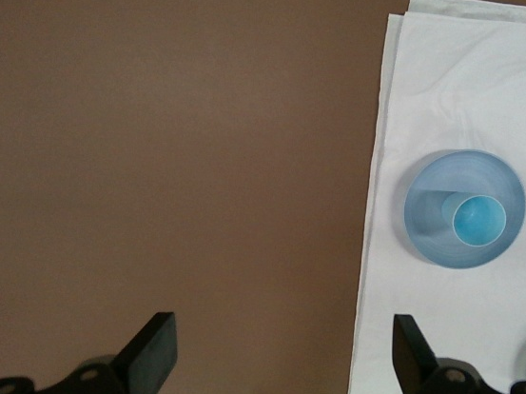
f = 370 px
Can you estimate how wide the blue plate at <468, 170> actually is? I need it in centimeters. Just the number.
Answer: 19.8
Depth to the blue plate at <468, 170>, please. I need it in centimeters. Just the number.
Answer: 59.7
